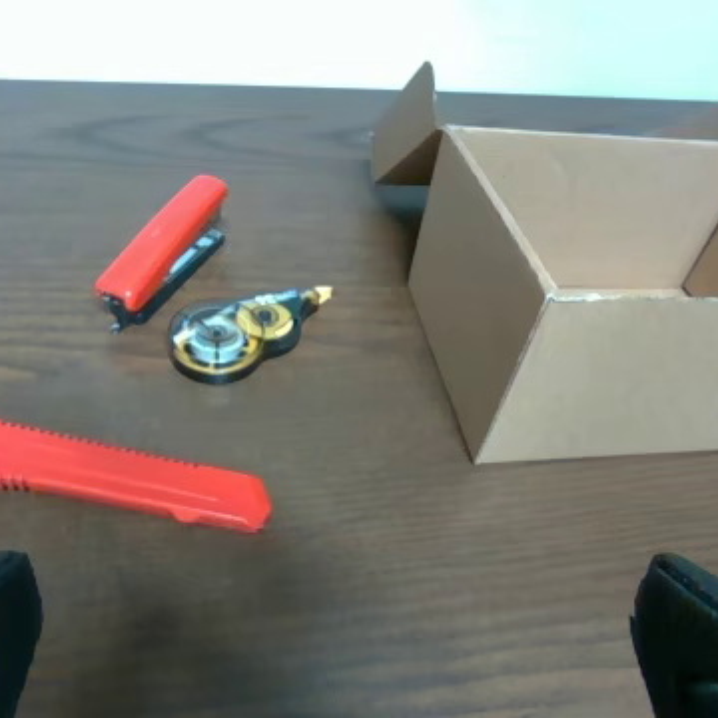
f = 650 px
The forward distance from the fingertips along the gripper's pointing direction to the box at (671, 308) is 6.0 inches.
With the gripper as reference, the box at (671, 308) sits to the right.
